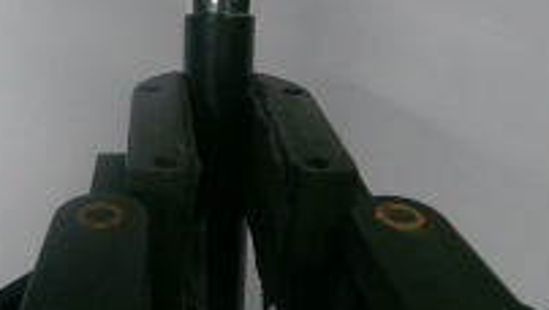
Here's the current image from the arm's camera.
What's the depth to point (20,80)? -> 14.8 cm
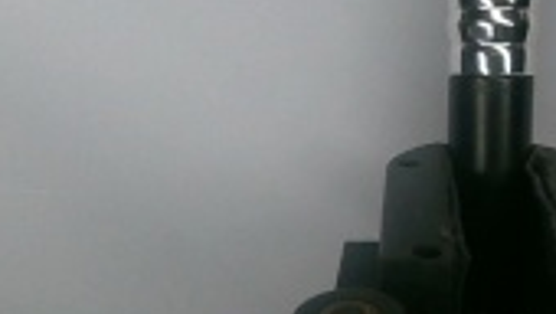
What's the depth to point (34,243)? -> 13.4 cm
